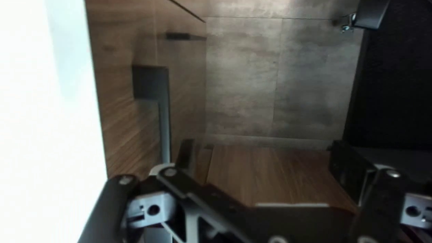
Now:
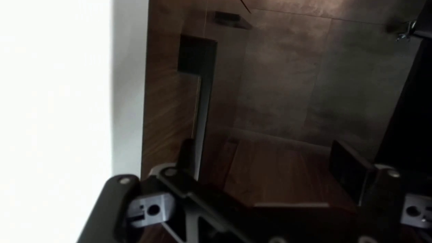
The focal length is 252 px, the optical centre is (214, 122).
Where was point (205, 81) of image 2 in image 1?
[162, 105]
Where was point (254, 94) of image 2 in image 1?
[221, 98]
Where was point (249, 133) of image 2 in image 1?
[223, 136]
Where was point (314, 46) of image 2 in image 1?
[270, 46]
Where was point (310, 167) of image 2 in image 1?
[283, 161]
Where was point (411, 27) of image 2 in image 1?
[352, 19]
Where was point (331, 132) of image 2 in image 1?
[299, 124]
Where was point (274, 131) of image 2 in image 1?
[246, 131]
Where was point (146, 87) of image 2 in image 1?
[102, 123]
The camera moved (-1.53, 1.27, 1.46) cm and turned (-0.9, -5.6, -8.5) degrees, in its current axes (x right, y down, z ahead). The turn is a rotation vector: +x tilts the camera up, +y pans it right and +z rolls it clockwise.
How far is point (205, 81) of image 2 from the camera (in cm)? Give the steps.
In image 1: (162, 105)
Lens distortion: small
Without the rotation = (162, 105) rotated by (0.9, 5.6, 8.5) degrees = (190, 96)
Parallax in x = 190 - 205 = -15 px
Pixels from centre = 190 - 214 = -24 px
Depth = (focal length × move right - pixels from centre × move ahead) / parallax = (252 × (-1.53) - (-24) × 1.46) / (-15) = (-385.56 - (-35.04)) / (-15) = -350.52 / (-15) = 23.4 cm
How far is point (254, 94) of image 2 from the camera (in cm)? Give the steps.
In image 1: (221, 98)
Lens distortion: small
Without the rotation = (221, 98) rotated by (0.9, 5.6, 8.5) degrees = (250, 97)
Parallax in x = 250 - 254 = -4 px, too small to triangulate
Depth ≈ 100.6 cm
